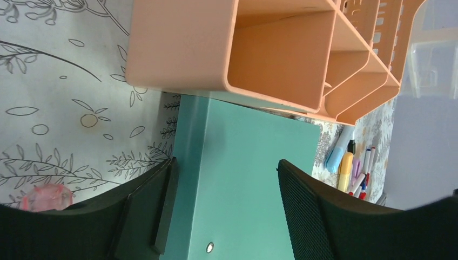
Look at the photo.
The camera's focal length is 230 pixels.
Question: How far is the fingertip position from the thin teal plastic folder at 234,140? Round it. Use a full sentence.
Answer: The gap from the gripper tips to the thin teal plastic folder at 234,140 is around 1 in.

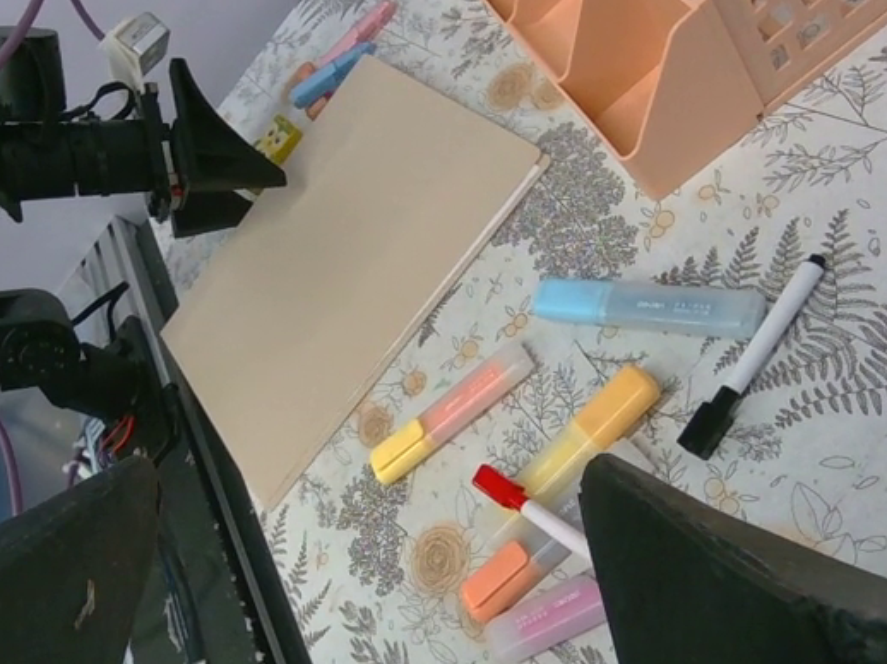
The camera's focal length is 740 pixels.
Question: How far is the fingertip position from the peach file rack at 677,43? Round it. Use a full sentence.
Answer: The gap from the gripper tips to the peach file rack at 677,43 is around 11 in.

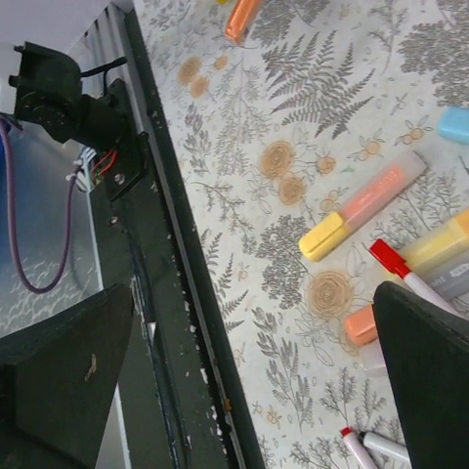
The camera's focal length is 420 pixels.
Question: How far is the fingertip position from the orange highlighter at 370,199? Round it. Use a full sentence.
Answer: The gap from the gripper tips to the orange highlighter at 370,199 is around 8 in.

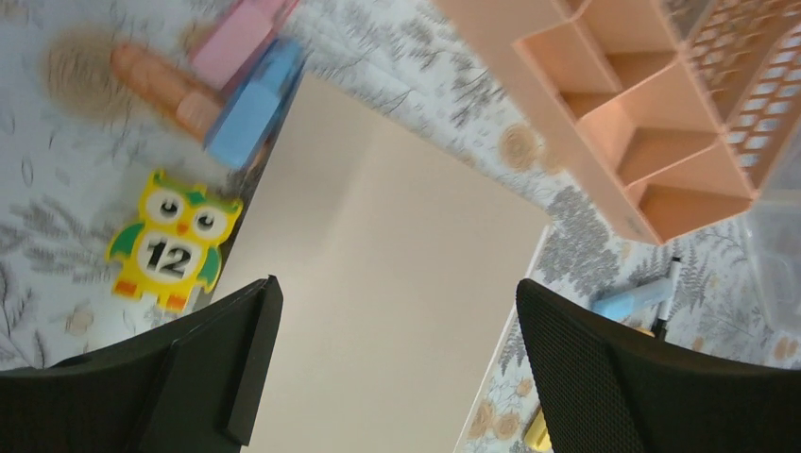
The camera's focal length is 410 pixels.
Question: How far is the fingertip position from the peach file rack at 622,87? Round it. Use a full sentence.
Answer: The gap from the gripper tips to the peach file rack at 622,87 is around 9 in.

